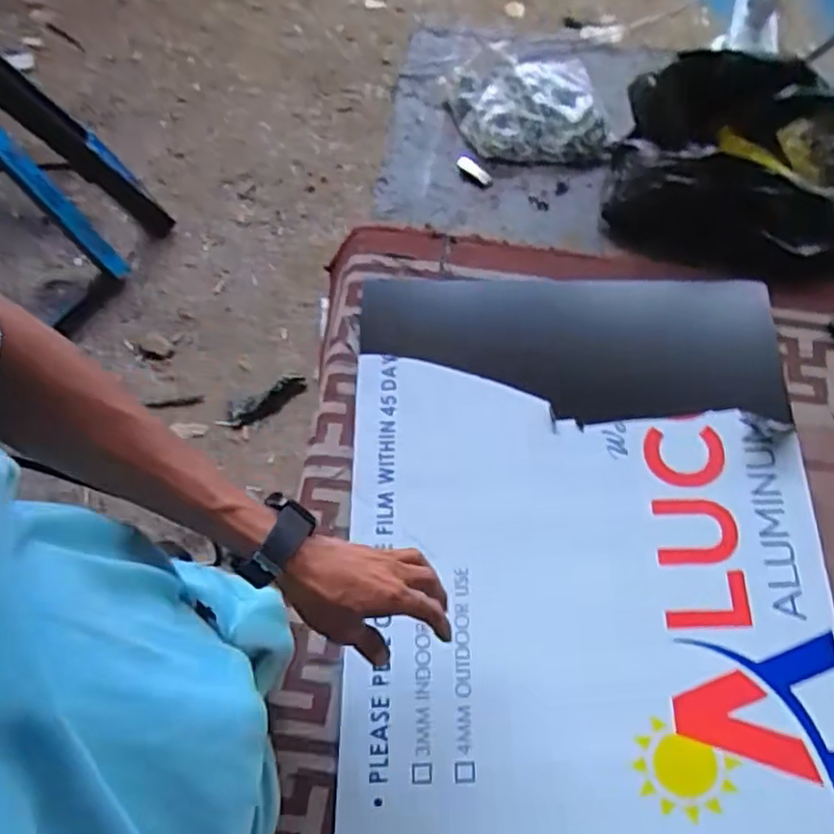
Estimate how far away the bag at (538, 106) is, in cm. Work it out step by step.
Opposite edges: (444, 105), (601, 106)
Physical span: about 19.6 cm
Span in pixels = sqrt((601 - 444)^2 + (106 - 105)^2) = 157 px
Focal length: about 700 px
Distance = focal length * physical span / span in pixels = 700 * 19.6 / 157 = 87.4 cm
